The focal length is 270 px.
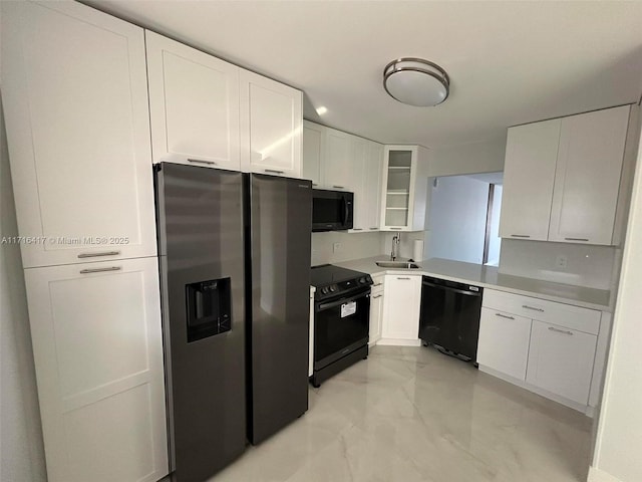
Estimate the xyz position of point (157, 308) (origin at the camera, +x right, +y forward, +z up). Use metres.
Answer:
(-0.86, 1.42, -0.36)

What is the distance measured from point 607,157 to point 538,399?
2.07 m

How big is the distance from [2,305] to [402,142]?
3468mm

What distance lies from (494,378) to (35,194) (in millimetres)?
3568

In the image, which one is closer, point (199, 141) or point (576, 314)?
point (199, 141)

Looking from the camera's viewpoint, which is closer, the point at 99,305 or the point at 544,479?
the point at 99,305

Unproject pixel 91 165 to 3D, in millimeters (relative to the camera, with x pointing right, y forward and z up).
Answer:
(-1024, 1199, 338)

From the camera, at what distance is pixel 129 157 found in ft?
4.25

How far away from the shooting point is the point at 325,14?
3.84 ft

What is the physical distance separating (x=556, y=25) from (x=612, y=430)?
2125 mm

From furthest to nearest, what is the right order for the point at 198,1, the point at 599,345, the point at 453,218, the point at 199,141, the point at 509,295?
1. the point at 453,218
2. the point at 509,295
3. the point at 599,345
4. the point at 199,141
5. the point at 198,1

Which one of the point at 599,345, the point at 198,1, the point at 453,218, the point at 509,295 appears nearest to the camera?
the point at 198,1

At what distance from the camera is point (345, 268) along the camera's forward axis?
9.86 feet

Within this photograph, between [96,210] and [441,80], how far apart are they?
1.95 meters

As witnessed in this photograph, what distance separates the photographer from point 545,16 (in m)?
1.13

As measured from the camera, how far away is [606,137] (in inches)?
81.4

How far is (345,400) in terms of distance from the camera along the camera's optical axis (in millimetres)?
2279

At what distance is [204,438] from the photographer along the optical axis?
1509 mm

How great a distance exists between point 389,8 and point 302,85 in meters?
0.86

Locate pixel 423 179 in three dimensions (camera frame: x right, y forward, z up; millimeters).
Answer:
(1332, 3477, 799)

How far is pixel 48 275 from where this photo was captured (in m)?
1.12

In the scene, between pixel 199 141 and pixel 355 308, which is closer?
pixel 199 141

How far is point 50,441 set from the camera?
3.85ft
